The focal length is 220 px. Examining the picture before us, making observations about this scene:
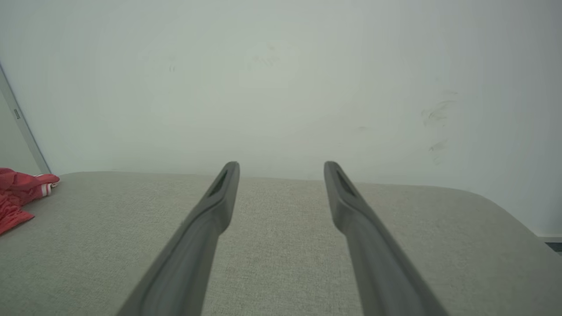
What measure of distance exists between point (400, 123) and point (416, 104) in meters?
0.061

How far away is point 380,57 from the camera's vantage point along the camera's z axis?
1.713 ft

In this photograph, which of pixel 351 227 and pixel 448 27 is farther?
pixel 448 27

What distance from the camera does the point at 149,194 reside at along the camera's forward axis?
0.439 meters

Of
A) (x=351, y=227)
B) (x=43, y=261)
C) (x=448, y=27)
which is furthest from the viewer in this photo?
(x=448, y=27)

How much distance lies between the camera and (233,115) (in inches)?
25.25

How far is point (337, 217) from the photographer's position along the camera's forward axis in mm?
85

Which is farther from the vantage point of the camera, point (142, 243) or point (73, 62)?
point (73, 62)

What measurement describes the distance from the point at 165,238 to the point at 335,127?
0.484 m

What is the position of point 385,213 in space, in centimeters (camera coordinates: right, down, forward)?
(17.8, 9.7, 36.0)

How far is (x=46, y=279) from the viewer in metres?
0.258

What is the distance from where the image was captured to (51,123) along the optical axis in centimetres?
76.8

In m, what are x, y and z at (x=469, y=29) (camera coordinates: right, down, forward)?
(0.433, -0.291, 0.470)

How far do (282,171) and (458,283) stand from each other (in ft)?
1.648

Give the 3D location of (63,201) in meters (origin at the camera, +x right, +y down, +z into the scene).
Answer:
(-0.445, 0.094, 0.424)

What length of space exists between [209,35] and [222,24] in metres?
0.048

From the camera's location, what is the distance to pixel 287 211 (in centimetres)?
37.1

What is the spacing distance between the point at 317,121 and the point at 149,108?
1.728 ft

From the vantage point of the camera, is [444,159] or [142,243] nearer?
[142,243]

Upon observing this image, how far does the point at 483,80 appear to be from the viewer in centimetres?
50.6

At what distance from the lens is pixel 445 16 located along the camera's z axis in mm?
468

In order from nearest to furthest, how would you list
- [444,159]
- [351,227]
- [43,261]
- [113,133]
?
[351,227] < [43,261] < [444,159] < [113,133]

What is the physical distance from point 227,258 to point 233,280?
0.035 metres
